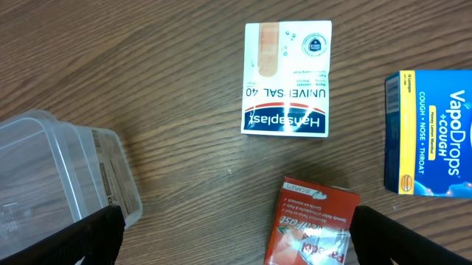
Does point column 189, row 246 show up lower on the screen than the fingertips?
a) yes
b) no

a)

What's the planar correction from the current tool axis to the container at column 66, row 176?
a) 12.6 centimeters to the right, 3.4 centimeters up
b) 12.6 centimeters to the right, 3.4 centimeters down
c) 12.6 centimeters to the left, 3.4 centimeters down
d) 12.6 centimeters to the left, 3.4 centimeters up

c)

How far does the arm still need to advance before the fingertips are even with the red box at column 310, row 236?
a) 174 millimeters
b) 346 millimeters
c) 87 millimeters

c)

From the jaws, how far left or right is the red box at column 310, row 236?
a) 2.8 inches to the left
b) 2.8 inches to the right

b)

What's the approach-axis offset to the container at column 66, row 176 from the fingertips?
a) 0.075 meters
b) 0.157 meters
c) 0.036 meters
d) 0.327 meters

a)

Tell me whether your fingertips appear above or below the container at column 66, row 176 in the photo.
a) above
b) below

b)

